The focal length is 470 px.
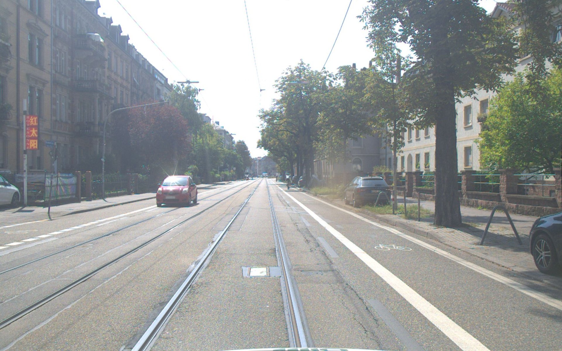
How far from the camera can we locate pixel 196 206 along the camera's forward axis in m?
24.3

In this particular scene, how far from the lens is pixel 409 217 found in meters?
16.3

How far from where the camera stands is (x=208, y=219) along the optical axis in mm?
16532

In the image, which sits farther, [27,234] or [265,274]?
[27,234]

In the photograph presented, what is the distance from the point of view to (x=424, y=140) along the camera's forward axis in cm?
4553

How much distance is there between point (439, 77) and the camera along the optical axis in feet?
41.3

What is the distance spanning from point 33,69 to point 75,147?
8879 millimetres

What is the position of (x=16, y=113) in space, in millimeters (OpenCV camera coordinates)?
(-18122, -3762, 31808)

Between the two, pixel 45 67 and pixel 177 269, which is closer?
pixel 177 269

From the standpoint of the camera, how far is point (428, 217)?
16.7 metres

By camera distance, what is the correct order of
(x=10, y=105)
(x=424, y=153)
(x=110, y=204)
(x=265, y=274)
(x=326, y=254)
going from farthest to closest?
(x=424, y=153)
(x=10, y=105)
(x=110, y=204)
(x=326, y=254)
(x=265, y=274)

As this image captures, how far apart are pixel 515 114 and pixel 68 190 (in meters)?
22.8

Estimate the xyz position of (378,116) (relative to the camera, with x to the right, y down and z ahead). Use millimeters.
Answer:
(4042, -2326, 20462)

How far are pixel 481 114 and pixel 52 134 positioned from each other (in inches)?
1234

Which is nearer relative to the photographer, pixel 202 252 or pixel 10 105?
pixel 202 252

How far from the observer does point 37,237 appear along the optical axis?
38.4 feet

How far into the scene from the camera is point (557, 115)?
20.8 meters

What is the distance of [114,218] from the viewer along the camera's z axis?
17.1 meters

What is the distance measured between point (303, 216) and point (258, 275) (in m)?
11.0

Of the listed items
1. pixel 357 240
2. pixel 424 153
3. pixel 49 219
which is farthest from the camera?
pixel 424 153

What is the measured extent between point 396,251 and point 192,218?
370 inches

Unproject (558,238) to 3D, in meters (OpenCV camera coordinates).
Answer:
(4.16, 0.96, 7.21)

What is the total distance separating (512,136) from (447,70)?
969 cm
